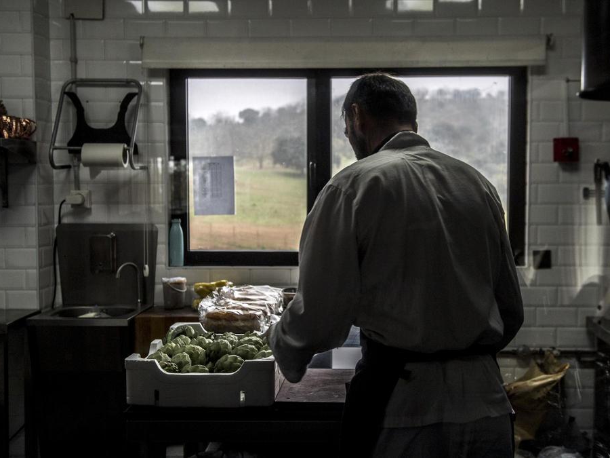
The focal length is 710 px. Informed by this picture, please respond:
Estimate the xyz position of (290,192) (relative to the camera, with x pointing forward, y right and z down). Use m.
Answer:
(4.02, -0.08, -0.21)

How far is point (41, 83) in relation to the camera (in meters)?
3.84

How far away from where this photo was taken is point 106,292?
395cm

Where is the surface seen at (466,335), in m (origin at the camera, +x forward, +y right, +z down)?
(1.78, 0.41, 0.27)

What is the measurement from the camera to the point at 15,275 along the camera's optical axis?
3844mm

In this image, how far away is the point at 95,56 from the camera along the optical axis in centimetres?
393

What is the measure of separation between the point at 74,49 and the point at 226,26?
84 centimetres

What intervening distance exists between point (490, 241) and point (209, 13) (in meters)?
2.57

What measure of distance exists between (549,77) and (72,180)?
8.77ft

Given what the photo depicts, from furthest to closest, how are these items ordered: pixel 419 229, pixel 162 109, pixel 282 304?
pixel 162 109 > pixel 282 304 > pixel 419 229

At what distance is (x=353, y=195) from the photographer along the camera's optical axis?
70.4 inches

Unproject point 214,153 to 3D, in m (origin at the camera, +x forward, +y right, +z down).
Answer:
(4.04, -0.51, -0.43)

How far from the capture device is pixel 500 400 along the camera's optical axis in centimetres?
186

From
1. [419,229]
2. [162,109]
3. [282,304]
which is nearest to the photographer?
[419,229]

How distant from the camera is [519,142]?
385 cm

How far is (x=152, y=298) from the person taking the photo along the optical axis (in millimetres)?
4016

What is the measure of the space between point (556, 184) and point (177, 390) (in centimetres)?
257

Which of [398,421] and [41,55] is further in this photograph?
[41,55]

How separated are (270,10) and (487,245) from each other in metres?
2.47

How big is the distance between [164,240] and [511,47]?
2.16 m

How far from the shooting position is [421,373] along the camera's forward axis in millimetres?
1812

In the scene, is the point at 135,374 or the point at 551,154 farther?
the point at 551,154
